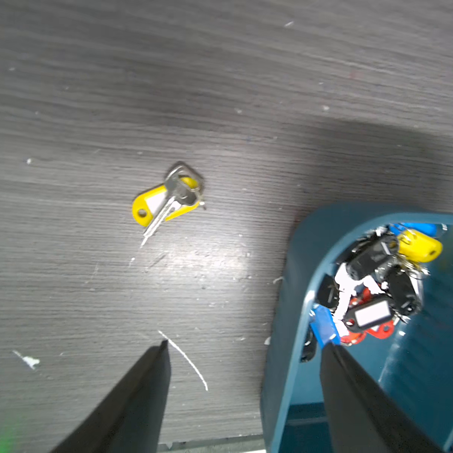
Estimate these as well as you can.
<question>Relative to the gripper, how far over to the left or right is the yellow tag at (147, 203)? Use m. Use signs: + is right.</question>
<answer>-0.062</answer>
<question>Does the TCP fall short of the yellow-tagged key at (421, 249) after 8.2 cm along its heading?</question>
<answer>yes</answer>
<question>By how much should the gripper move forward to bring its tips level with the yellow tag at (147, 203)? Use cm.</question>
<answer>9.6</answer>
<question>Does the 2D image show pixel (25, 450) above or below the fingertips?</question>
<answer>below</answer>
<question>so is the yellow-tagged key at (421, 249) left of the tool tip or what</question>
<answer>no</answer>
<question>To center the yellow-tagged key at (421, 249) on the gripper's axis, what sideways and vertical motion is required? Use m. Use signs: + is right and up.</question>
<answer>(0.155, -0.030)</answer>
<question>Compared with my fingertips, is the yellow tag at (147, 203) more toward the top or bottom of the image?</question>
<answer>top</answer>
